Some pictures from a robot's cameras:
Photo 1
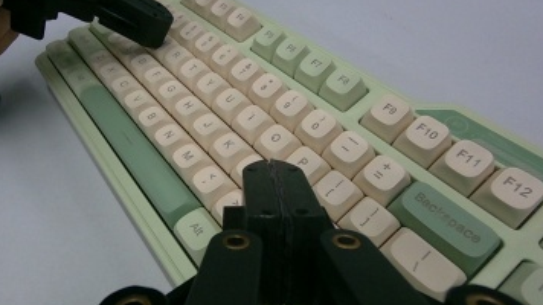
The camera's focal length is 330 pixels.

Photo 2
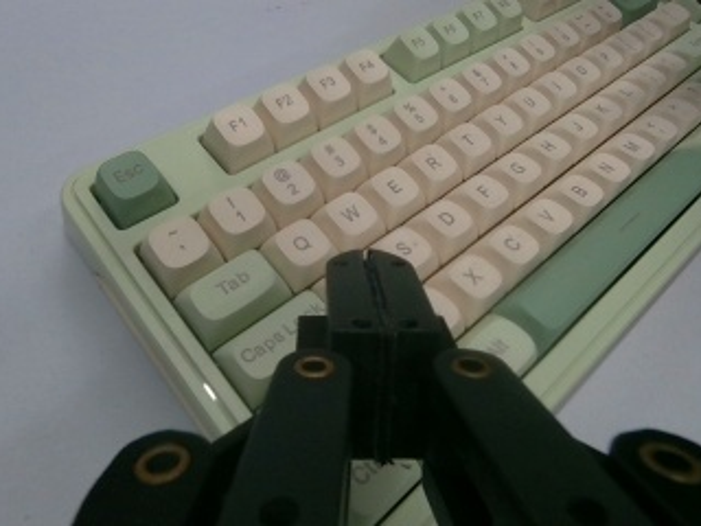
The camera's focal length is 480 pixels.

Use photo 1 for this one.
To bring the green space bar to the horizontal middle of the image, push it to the right.
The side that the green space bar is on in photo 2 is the right.
